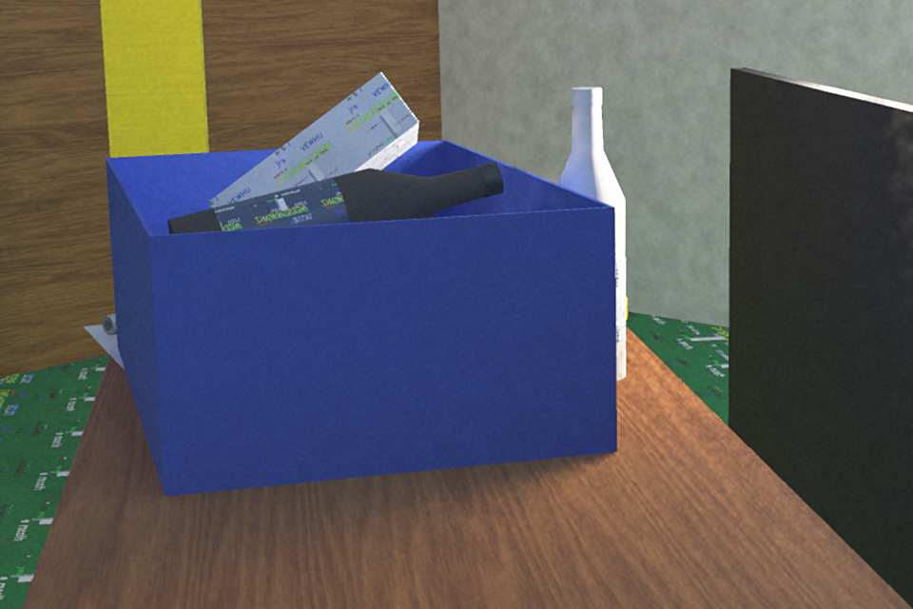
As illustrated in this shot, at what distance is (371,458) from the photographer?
4.979ft

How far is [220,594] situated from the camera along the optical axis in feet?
4.105

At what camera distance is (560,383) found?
154.8cm

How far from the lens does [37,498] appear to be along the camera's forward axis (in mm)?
3600

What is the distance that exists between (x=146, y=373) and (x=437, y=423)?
27.1 centimetres

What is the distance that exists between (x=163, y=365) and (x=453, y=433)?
25.8 centimetres

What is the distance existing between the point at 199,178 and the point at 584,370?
2.173 ft

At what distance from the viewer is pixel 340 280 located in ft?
4.861

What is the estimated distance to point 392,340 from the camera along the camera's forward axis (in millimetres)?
1503

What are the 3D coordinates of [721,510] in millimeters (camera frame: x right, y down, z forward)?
(211, 164, 1407)

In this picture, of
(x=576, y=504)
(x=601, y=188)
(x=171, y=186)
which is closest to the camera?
(x=576, y=504)

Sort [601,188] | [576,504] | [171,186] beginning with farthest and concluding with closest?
[171,186] → [601,188] → [576,504]

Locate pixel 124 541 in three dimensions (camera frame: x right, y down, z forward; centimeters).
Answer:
(-25.7, 18.4, 136.8)

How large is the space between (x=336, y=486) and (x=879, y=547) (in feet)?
1.939

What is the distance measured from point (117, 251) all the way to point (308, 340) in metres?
0.494

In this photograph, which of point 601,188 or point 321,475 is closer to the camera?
point 321,475

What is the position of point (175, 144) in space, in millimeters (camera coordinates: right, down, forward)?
(-500, -285, 3144)

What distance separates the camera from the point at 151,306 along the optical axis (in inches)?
57.77

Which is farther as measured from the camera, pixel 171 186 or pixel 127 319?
pixel 171 186

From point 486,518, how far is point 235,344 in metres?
0.257

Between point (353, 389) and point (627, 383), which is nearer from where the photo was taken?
point (353, 389)

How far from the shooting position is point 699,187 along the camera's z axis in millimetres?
5023

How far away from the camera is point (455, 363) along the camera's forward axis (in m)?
1.521
